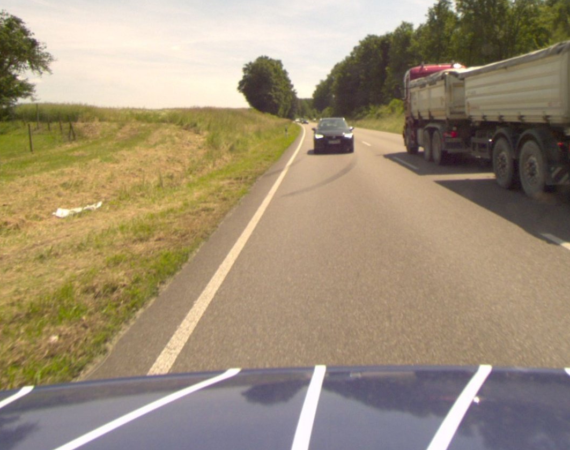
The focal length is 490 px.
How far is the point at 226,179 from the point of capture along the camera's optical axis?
44.1 feet

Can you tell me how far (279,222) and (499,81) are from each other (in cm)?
507

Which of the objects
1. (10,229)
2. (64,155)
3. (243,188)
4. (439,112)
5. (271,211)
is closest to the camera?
(271,211)

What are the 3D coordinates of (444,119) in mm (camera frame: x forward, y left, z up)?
(13151, -4534, 2960)

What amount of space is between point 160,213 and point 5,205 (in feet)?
14.1

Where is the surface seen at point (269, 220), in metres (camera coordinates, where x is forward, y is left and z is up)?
(8.24, 0.22, 0.11)

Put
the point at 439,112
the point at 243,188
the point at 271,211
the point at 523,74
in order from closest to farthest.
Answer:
the point at 523,74 → the point at 271,211 → the point at 243,188 → the point at 439,112

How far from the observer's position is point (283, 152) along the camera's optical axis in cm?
2180

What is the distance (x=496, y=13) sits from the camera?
46849mm

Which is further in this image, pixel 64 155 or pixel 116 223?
pixel 64 155

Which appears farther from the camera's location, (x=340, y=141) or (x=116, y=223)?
(x=340, y=141)

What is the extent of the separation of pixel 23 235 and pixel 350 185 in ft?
22.5

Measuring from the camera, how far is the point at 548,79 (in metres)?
6.83

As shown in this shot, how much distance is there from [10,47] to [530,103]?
42.5 m

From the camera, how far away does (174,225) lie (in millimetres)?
8069

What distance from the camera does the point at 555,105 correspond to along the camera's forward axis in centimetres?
669

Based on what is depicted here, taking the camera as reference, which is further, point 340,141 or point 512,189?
point 340,141

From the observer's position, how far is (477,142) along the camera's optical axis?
38.3 ft

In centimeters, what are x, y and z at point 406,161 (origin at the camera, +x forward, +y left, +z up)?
(1689, -434, 225)

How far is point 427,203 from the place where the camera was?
910 centimetres

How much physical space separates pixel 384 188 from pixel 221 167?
877cm

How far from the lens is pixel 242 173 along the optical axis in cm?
1420

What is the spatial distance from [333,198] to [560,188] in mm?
4293
